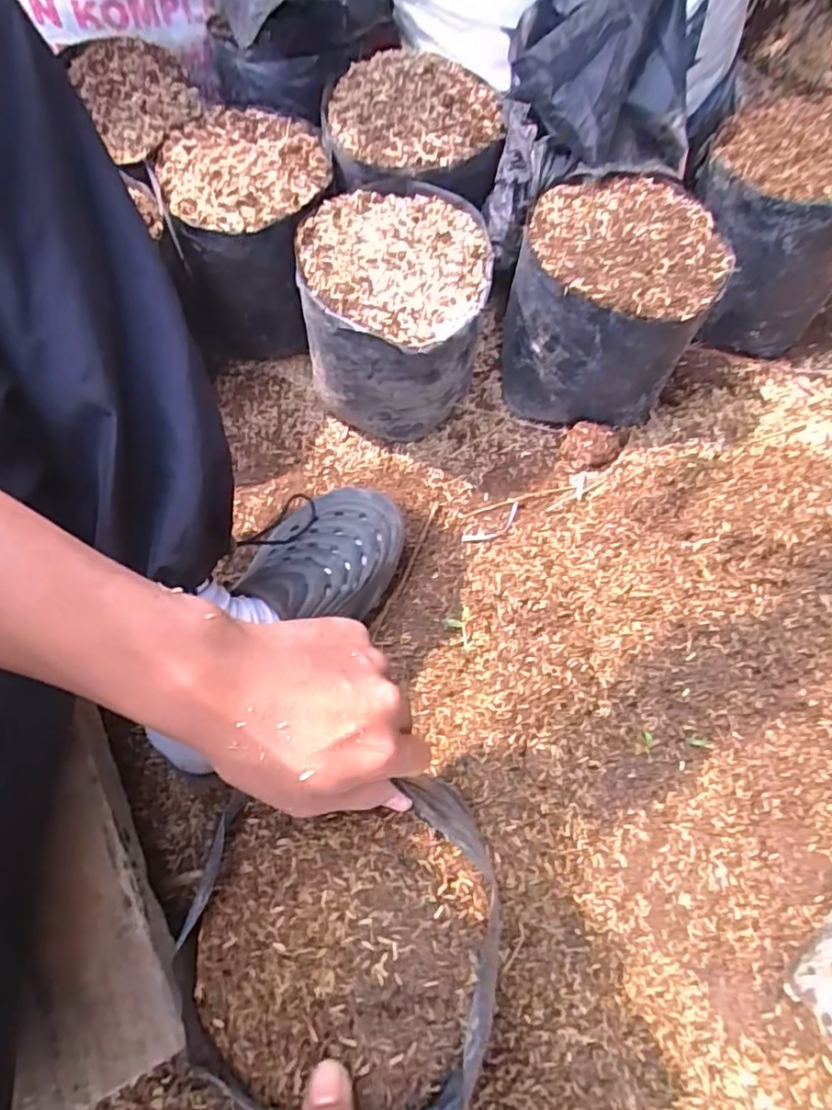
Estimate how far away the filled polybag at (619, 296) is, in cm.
55.8
